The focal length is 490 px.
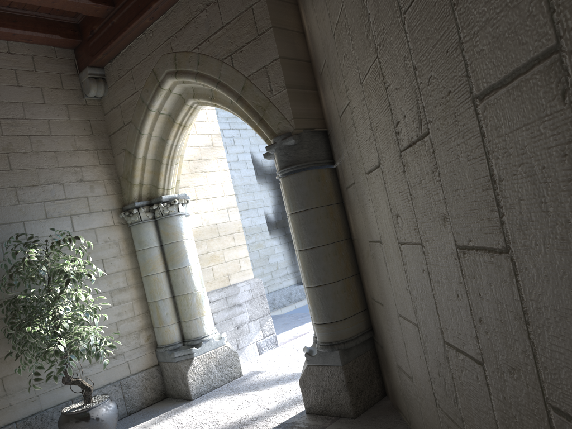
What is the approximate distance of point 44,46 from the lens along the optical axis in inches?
162

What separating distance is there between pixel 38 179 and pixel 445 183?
138 inches

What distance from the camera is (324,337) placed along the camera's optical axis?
302 centimetres

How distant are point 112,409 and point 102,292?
104 cm

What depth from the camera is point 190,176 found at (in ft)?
16.3

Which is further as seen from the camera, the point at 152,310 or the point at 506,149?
the point at 152,310

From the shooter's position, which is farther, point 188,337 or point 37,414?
point 188,337

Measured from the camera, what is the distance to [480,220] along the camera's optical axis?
1.20m

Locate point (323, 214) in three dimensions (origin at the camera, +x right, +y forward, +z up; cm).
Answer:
(23, 300, 14)

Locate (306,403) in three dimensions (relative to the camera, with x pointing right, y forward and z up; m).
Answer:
(0.13, 3.22, -1.08)

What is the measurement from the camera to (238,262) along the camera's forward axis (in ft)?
17.2

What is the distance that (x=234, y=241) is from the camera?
17.2 feet

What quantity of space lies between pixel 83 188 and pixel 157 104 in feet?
3.21

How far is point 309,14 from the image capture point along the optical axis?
284 centimetres

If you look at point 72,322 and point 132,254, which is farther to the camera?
point 132,254

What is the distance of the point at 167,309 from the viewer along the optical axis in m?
4.30

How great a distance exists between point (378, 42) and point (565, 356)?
1165 mm

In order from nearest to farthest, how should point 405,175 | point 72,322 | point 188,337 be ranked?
point 405,175 < point 72,322 < point 188,337

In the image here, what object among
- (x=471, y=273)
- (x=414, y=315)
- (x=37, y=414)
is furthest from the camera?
(x=37, y=414)

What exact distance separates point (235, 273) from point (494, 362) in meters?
4.02

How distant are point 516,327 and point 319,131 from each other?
218 centimetres

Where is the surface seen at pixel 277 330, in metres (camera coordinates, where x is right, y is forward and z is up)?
(-0.10, 6.32, -1.19)

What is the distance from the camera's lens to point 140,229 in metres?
4.29
